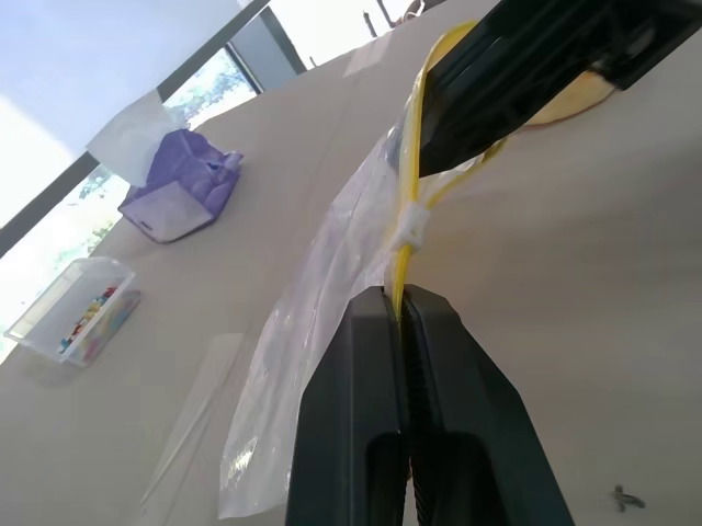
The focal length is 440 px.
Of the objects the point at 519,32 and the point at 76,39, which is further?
the point at 76,39

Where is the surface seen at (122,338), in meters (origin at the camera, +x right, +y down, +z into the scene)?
(-0.205, 0.061, 0.389)

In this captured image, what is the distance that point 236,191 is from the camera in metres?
0.48

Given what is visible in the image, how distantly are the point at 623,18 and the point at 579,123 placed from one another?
0.518 ft

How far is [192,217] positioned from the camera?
450 millimetres

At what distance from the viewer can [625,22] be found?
116 mm

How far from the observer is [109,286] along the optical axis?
0.44m

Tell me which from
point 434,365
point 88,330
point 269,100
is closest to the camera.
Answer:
point 434,365

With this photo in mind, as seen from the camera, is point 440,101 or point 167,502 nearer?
point 440,101

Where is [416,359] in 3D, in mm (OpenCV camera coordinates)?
(11, 15, 72)

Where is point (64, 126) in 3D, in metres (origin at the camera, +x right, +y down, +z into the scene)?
(-0.487, -0.247, 0.731)

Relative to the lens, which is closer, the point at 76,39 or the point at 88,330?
the point at 88,330

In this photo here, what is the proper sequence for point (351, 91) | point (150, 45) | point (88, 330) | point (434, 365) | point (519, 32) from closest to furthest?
point (434, 365), point (519, 32), point (88, 330), point (351, 91), point (150, 45)

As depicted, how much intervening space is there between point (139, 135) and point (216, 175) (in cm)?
8.7

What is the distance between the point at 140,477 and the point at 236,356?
8.6 cm

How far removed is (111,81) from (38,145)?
0.18m

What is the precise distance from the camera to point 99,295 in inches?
17.25

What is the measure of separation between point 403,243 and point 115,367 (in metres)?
0.35

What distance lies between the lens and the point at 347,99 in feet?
1.60

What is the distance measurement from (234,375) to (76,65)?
0.76 metres

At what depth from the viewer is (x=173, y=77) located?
88.4cm

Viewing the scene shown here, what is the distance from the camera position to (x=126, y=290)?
0.41 metres

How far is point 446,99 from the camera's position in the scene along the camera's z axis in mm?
135
